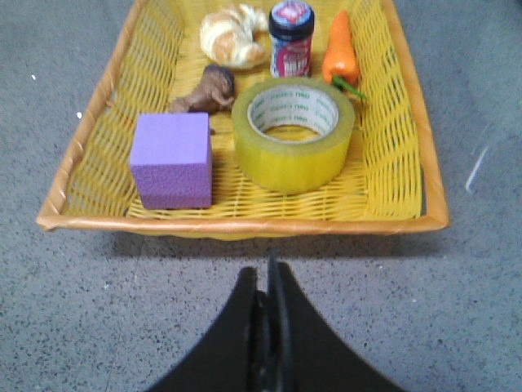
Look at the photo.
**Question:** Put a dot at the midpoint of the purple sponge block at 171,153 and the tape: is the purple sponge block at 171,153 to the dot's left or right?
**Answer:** left

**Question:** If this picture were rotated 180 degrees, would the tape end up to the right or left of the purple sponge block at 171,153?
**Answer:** left

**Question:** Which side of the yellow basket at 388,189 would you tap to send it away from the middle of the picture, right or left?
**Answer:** left

